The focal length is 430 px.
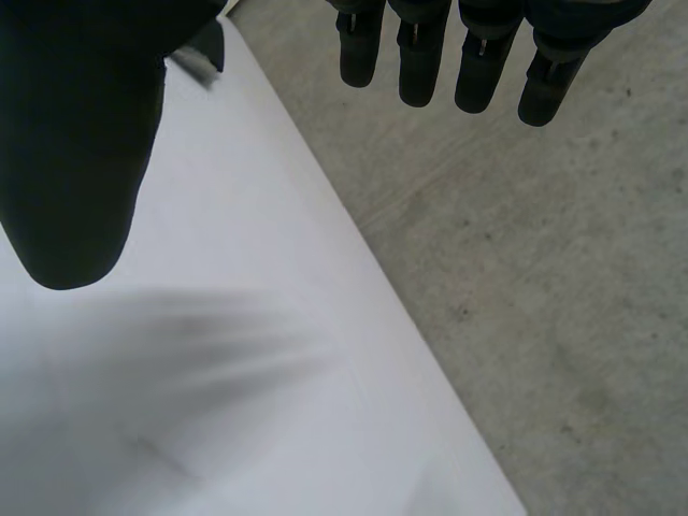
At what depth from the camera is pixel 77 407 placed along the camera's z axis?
181 mm

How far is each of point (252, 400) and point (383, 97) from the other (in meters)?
0.603

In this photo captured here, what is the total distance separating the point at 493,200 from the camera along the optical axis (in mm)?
634

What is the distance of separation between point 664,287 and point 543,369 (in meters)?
0.183

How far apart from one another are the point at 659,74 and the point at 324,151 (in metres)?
0.504

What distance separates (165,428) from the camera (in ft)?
0.683

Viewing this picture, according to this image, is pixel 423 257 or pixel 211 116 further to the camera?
pixel 423 257

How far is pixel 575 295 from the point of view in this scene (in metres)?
0.574

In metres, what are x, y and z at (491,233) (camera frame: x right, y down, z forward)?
(0.226, -0.031, 0.631)

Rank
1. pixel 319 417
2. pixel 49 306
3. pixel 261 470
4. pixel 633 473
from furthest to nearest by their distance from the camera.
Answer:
pixel 633 473
pixel 319 417
pixel 261 470
pixel 49 306

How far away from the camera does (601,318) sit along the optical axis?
0.558 m

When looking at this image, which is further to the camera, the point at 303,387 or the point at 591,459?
the point at 591,459

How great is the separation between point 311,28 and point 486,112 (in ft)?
1.286

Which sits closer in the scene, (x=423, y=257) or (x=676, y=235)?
(x=676, y=235)

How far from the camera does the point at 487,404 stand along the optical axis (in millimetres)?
612

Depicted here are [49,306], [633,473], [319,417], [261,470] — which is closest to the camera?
[49,306]

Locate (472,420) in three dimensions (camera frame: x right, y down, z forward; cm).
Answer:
(19.3, 24.3, 61.7)

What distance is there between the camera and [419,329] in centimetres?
66.6

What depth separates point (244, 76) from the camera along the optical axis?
0.713 m

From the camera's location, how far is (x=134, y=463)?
187mm

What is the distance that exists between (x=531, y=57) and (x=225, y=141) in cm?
47.2

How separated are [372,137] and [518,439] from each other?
522 millimetres

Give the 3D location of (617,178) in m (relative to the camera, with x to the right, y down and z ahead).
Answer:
(0.373, -0.102, 0.564)
